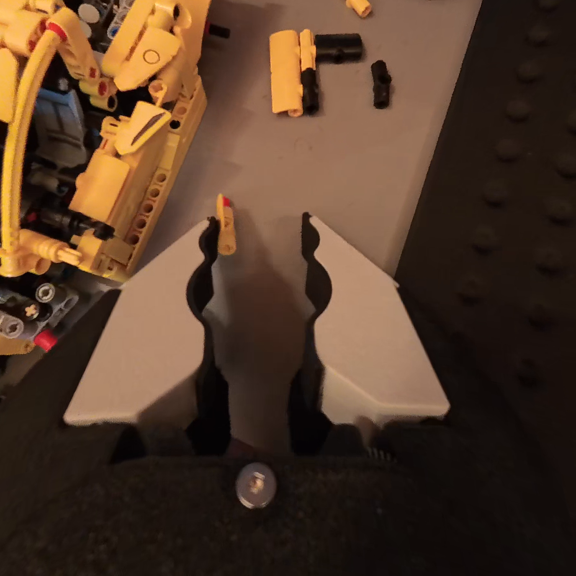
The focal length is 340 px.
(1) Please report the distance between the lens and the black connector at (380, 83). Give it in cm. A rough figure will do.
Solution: roughly 16 cm
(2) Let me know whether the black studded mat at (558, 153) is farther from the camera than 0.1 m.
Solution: yes
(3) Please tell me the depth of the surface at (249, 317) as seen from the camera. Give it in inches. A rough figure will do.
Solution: roughly 6 in
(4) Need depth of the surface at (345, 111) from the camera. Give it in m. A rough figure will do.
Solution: roughly 0.17 m
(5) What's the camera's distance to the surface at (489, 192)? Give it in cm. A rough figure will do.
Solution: roughly 14 cm
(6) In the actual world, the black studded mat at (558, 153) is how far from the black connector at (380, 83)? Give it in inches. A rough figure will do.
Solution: roughly 3 in
